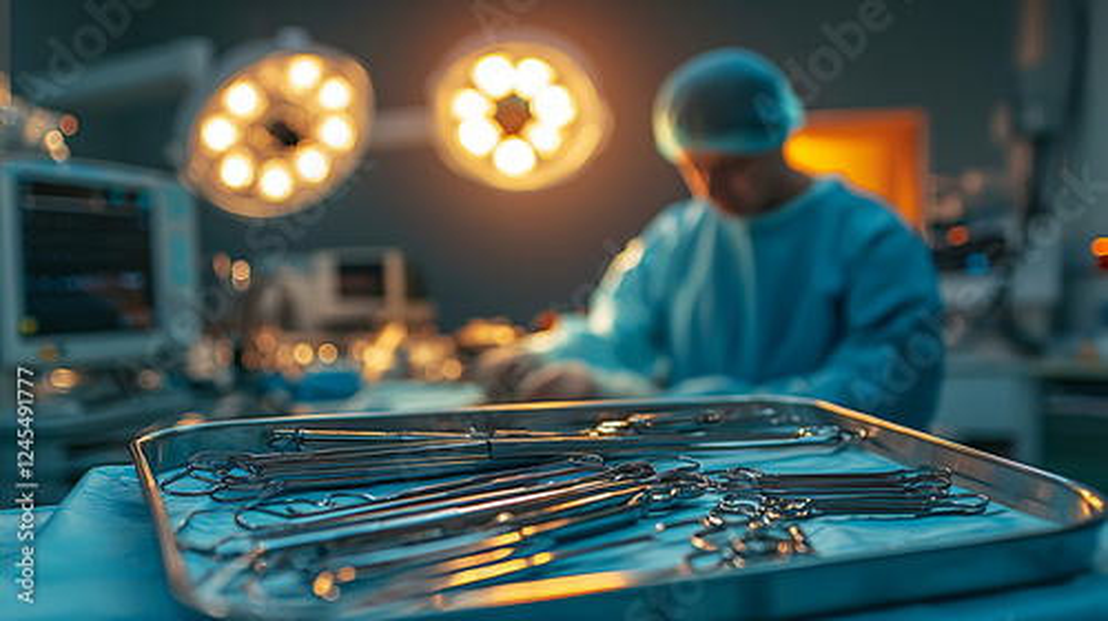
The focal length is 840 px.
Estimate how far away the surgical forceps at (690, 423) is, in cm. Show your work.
Edges: (581, 430), (799, 420)
Actual size ≈ 18.5 cm
Size in the image = √((799 − 581)² + (430 − 420)²) = 218 px
Depth = focal length × actual size ÷ size in the image = 840 × 18.5 ÷ 218 = 71.3 cm
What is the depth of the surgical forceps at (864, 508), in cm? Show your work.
Edges: (713, 508), (988, 506)
Actual size ≈ 15.7 cm
Size in the image = √((988 − 713)² + (508 − 506)²) = 275 px
Depth = focal length × actual size ÷ size in the image = 840 × 15.7 ÷ 275 = 48.0 cm
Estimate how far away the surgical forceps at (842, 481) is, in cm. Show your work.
Edges: (707, 481), (950, 483)
Actual size ≈ 14.7 cm
Size in the image = √((950 − 707)² + (483 − 481)²) = 243 px
Depth = focal length × actual size ÷ size in the image = 840 × 14.7 ÷ 243 = 50.8 cm
